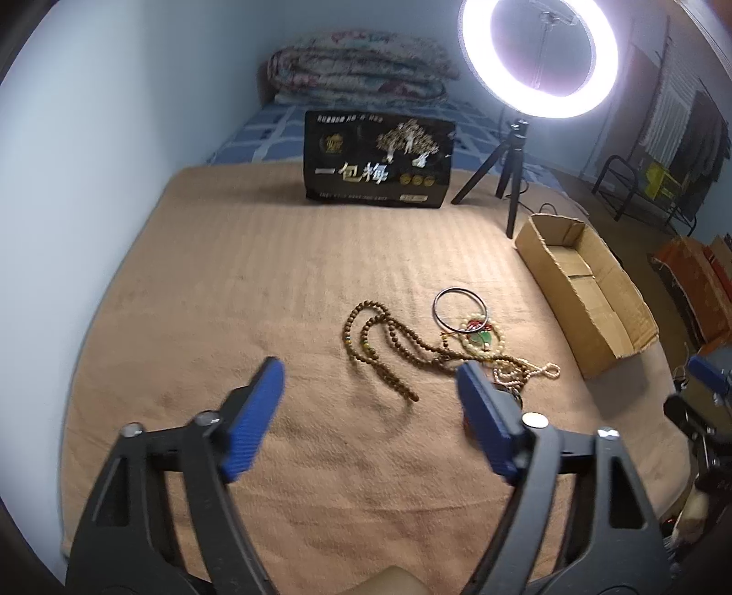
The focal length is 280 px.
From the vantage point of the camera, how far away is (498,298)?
0.347 meters

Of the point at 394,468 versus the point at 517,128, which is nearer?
the point at 394,468

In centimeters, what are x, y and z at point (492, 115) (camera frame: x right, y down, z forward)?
(78.8, -109.2, 140.0)

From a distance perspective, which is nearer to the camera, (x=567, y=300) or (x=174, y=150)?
(x=567, y=300)

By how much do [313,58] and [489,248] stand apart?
3.166 ft

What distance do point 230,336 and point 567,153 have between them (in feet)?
7.534

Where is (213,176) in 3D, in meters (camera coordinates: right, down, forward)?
(-0.316, -0.231, 0.485)

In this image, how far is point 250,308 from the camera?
0.305 metres

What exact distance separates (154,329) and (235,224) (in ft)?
0.670

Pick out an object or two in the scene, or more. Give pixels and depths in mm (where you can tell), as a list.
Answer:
- clothes rack (624,204)
- tan blanket (274,283): 331 mm
- long brown bead necklace (365,332)
- black snack bag (379,166): 412 mm
- folded quilt (361,68): 839 mm
- metal bangle (460,309)

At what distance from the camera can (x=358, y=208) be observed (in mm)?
447

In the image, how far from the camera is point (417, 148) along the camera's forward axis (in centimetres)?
40.2

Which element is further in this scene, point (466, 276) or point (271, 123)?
point (271, 123)

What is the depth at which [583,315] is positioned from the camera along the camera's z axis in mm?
268

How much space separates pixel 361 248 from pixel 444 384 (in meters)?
0.211

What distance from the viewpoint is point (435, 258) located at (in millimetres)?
384

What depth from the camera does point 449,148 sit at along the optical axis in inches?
15.88

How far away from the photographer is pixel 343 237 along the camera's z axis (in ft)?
1.299
